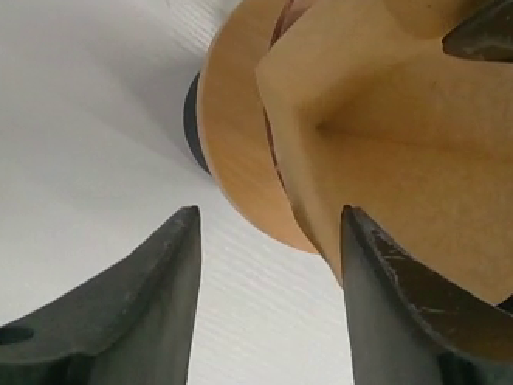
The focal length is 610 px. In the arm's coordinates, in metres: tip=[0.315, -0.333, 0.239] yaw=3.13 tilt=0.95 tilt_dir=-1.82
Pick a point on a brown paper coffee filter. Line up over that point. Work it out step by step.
Brown paper coffee filter: at (485, 165)
Where the gripper would land: (161, 186)
Gap right in the image ≈ 0.081 m
Gap up in the image ≈ 0.012 m
Image right, in the arm's axes = (cos(yaw), sin(yaw)) = (cos(3.13), sin(3.13)) = (-1.000, 0.012)
Image up, in the arm's axes = (-sin(yaw), cos(yaw)) = (-0.012, -1.000)
Move = gap right · image right + gap up · image up = 0.081 · (-1.000, 0.012) + 0.012 · (-0.012, -1.000) = (-0.081, -0.011) m
New position = tip + move = (0.315, -0.333) + (-0.081, -0.011) = (0.234, -0.344) m
Length of the move = √((-0.081)² + (-0.011)²) = 0.082 m
Lined up before the move (within 0.02 m)? 0.082 ≥ 0.02, so no
